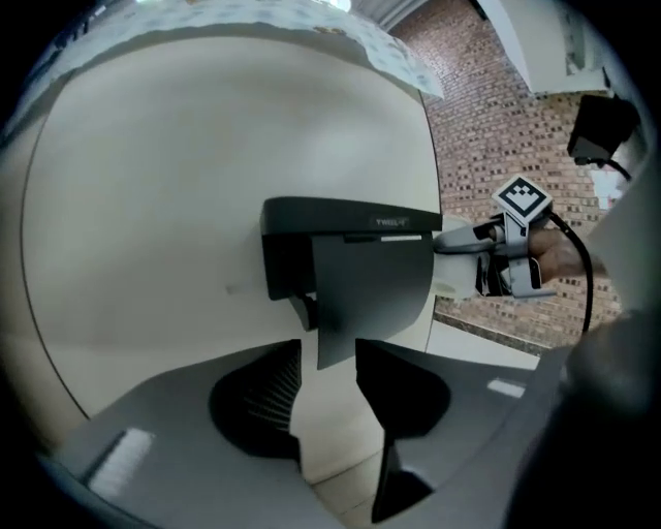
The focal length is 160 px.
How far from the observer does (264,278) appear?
16.8 cm

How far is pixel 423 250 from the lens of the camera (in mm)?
139

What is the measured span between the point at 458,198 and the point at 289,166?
194.7cm

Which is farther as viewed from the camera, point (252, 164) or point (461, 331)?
point (461, 331)

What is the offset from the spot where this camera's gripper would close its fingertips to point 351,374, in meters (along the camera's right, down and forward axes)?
(0.033, 0.162, 0.150)

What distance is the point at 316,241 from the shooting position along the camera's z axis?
102mm

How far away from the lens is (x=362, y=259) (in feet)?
0.34

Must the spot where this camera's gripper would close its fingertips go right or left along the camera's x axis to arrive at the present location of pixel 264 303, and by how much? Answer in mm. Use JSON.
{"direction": "left", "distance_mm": 84}

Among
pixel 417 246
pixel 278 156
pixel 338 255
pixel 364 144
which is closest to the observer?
pixel 338 255

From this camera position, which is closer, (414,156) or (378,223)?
(378,223)

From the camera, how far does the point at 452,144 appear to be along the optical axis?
1245 millimetres

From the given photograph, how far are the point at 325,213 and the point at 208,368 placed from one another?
0.09 metres

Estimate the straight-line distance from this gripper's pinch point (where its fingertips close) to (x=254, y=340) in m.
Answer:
0.12

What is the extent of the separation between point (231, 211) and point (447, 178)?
2129 mm

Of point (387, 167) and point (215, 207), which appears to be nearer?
point (215, 207)

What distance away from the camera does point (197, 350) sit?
0.448ft

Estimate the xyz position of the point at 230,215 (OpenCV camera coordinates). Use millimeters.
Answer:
(-106, -50, 145)

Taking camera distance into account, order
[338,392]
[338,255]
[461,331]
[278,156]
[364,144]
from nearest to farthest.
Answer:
[338,255] → [278,156] → [364,144] → [338,392] → [461,331]

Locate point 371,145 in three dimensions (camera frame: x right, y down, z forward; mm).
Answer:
(67, -194, 216)

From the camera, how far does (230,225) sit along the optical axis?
0.480 feet

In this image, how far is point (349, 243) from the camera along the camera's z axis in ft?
0.32

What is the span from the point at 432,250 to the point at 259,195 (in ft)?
0.64

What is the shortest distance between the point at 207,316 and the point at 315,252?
0.15m

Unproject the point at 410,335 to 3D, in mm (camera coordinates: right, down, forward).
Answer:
(192, 174, 329)

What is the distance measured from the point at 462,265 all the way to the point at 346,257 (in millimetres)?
182

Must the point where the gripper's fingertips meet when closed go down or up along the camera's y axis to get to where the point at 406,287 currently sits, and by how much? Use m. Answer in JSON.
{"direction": "up", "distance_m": 0.031}

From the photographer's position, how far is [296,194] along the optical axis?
0.575ft
